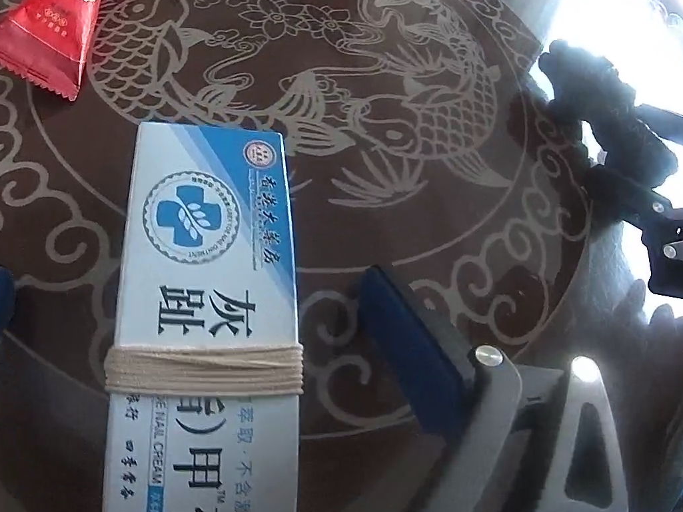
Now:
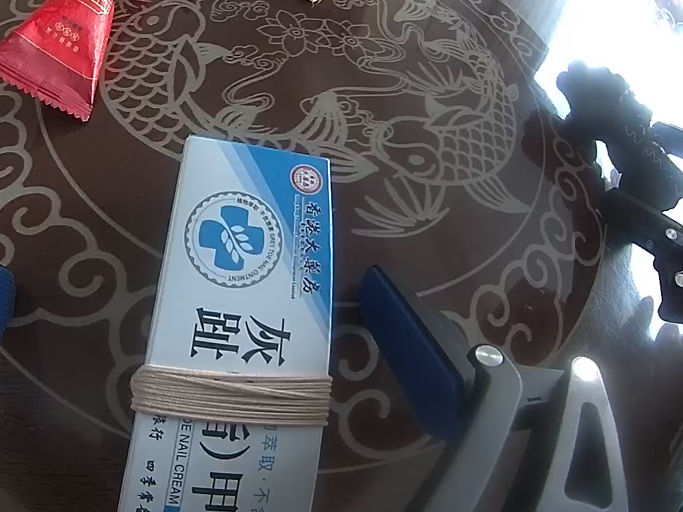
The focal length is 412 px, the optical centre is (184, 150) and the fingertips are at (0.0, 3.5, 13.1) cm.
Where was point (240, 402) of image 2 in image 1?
[211, 375]
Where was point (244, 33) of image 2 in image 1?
[226, 18]
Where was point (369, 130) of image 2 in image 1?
[347, 106]
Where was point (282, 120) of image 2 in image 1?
[261, 97]
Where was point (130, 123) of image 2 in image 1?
[115, 102]
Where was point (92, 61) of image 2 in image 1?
[79, 45]
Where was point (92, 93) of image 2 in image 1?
[79, 75]
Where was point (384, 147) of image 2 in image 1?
[361, 122]
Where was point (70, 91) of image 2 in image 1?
[59, 73]
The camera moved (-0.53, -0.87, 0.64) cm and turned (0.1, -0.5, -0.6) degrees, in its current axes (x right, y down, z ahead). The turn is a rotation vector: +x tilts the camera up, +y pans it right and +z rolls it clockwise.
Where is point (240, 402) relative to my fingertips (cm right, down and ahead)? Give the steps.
In image 1: (211, 375)
Lens distortion: too large to triangulate
Depth ≈ 7.2 cm
Right of the camera ≈ 1.1 cm
Down from the camera ≈ 5.1 cm
Offset = (right, down, depth) - fingertips = (1.1, 5.1, 7.2) - (0.0, 3.5, 13.1) = (1.1, 1.6, -5.9) cm
Between the fingers? no
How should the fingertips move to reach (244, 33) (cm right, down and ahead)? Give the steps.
In image 1: (226, 18)
Lens distortion: too large to triangulate
Depth ≈ 18.1 cm
Right of the camera ≈ 2.7 cm
Down from the camera ≈ -5.3 cm
Offset = (right, down, depth) - fingertips = (2.7, -5.3, 18.1) - (0.0, 3.5, 13.1) = (2.7, -8.8, 5.0) cm
Between the fingers? no
